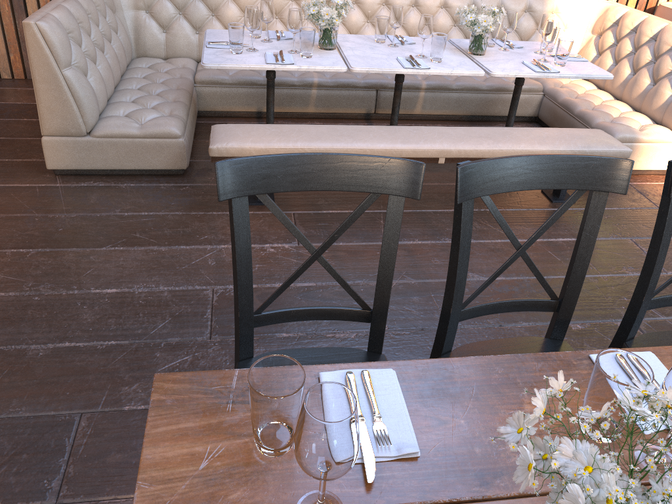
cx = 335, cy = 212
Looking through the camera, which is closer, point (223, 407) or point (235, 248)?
point (223, 407)

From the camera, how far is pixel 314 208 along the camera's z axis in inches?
125

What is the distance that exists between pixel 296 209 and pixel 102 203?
1019mm

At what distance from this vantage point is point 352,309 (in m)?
1.54

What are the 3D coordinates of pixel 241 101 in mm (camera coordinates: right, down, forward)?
(-677, -801, 4175)

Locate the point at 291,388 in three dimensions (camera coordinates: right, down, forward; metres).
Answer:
(-0.07, 0.29, 0.98)

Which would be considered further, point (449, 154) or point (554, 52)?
point (554, 52)

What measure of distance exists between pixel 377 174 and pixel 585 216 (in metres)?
0.59

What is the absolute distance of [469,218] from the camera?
142 centimetres

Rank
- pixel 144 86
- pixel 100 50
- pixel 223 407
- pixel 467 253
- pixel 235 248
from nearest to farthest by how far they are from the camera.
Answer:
pixel 223 407 → pixel 235 248 → pixel 467 253 → pixel 100 50 → pixel 144 86

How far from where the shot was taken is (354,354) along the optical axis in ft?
5.18

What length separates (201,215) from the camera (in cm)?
303

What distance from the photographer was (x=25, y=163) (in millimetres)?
3391

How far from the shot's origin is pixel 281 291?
147cm

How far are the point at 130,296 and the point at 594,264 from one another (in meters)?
2.20

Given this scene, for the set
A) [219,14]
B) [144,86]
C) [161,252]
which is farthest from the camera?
[219,14]

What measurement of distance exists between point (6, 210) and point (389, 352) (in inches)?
81.5

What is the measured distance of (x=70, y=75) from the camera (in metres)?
3.02

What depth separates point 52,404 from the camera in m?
1.92

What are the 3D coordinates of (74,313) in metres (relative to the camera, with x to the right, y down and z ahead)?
(-1.04, 0.40, 2.31)

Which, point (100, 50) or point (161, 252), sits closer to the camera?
point (161, 252)

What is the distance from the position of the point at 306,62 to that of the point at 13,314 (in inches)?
75.2

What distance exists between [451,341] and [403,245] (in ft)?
4.38
